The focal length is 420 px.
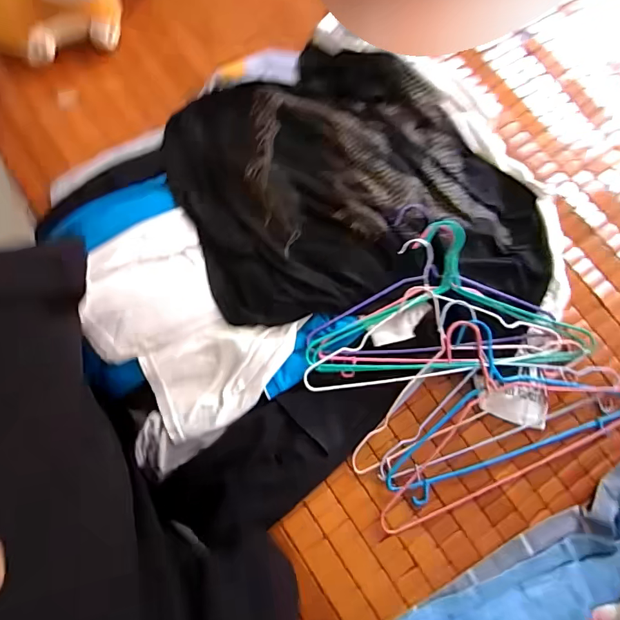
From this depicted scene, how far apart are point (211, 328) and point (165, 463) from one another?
19.8 centimetres

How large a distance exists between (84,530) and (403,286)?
0.488m

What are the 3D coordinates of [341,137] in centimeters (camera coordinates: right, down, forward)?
(5.1, -28.2, 69.4)

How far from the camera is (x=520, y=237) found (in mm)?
691

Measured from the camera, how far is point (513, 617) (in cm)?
53.4

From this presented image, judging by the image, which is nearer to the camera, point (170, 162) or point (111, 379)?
point (111, 379)

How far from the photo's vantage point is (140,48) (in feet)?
2.817

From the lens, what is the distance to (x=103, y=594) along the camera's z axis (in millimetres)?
352

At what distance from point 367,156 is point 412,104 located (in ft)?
0.432

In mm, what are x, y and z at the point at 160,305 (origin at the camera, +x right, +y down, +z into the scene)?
(-219, -7, 623)

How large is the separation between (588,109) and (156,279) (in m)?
0.828

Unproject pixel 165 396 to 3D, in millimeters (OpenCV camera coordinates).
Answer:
(-204, 122, 603)

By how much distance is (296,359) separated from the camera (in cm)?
62.4

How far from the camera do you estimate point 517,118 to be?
78.1cm

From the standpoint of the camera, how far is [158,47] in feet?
2.816

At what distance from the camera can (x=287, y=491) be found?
0.568m

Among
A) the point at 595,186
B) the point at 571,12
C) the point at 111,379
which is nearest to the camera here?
the point at 111,379

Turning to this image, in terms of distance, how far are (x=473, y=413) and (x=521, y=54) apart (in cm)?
68.2

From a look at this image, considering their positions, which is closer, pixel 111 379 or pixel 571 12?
pixel 111 379

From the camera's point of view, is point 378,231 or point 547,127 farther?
point 547,127

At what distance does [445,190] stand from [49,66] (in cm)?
70.5

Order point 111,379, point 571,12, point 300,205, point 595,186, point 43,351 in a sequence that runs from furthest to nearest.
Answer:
1. point 571,12
2. point 595,186
3. point 300,205
4. point 111,379
5. point 43,351

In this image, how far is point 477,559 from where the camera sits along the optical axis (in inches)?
22.76
